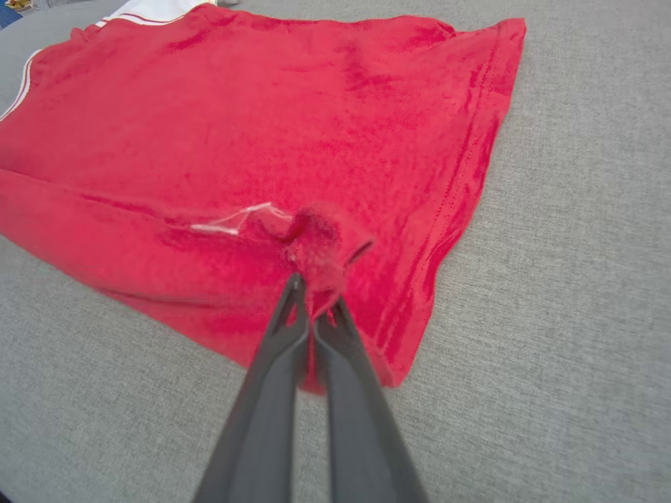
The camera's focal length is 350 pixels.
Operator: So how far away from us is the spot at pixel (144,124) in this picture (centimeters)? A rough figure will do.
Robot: Approx. 25 centimetres
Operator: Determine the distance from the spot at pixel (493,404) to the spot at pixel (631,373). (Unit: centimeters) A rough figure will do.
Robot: Approx. 6 centimetres
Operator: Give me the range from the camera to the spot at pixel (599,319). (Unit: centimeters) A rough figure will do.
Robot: Approx. 16 centimetres
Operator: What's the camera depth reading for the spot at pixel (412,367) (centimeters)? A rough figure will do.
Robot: Approx. 16 centimetres
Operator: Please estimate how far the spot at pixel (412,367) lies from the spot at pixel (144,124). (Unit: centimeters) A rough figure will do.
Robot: Approx. 25 centimetres
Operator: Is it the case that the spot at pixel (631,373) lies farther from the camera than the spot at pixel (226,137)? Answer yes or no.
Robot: No
